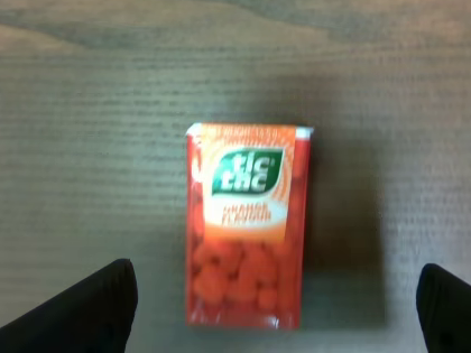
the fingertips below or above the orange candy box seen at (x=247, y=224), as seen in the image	below
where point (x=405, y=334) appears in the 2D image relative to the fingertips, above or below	below
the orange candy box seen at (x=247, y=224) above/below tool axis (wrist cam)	up 0.006 m
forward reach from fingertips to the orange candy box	0.018 m
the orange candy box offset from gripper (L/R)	left 0.008 m
